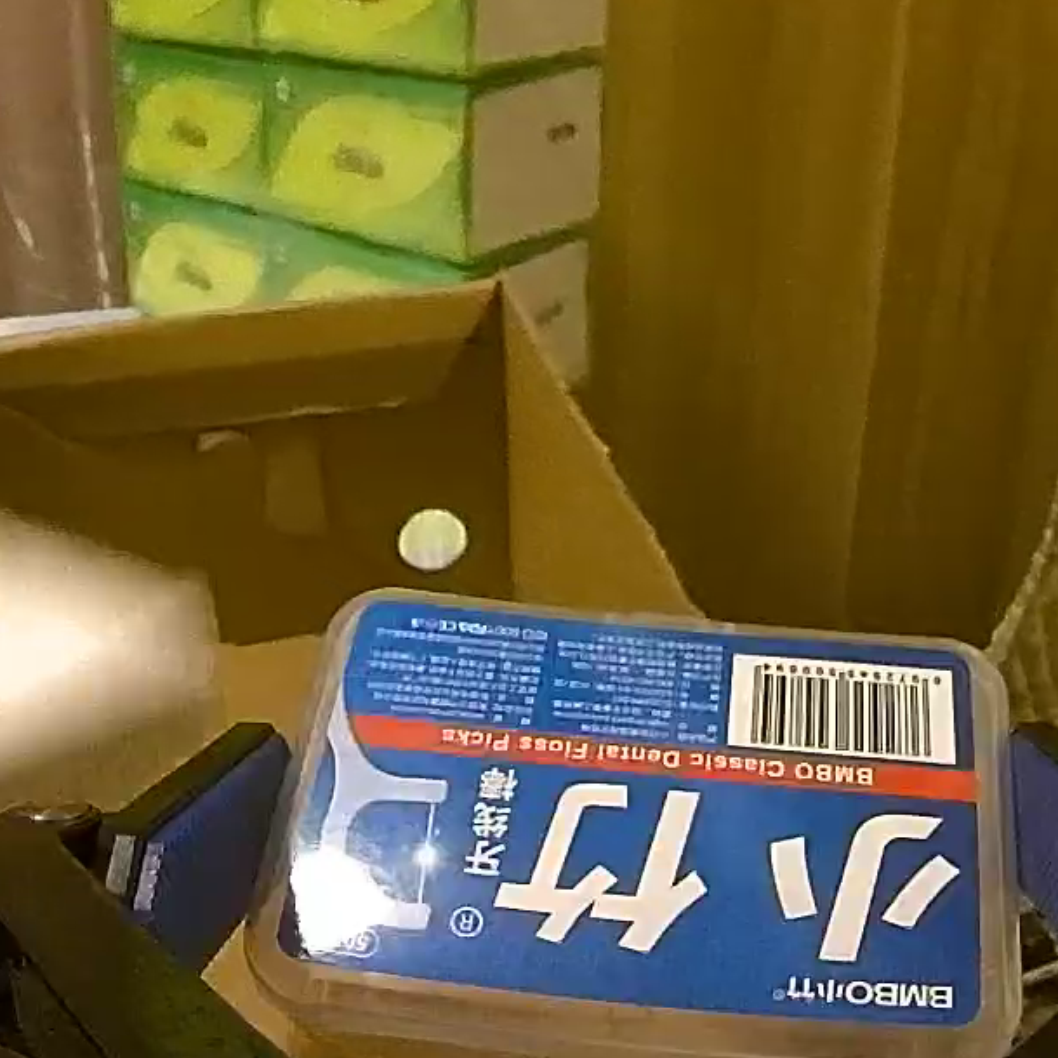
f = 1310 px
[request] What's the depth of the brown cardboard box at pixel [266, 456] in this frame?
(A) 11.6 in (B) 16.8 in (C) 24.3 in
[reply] (B) 16.8 in
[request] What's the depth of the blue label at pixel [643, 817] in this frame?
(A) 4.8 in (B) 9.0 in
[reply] (A) 4.8 in
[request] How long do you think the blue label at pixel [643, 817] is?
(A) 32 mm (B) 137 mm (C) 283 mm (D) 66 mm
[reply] (D) 66 mm
